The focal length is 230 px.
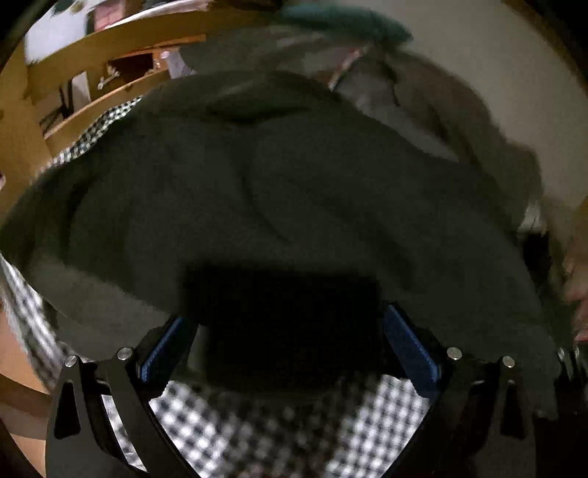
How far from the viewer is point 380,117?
0.972ft

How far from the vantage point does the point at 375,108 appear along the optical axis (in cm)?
30.1

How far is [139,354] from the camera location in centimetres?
6.6

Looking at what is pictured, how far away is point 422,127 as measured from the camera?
30.2 cm

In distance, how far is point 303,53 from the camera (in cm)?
34.1

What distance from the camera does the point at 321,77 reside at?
313 millimetres

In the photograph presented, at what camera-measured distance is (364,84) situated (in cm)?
32.1
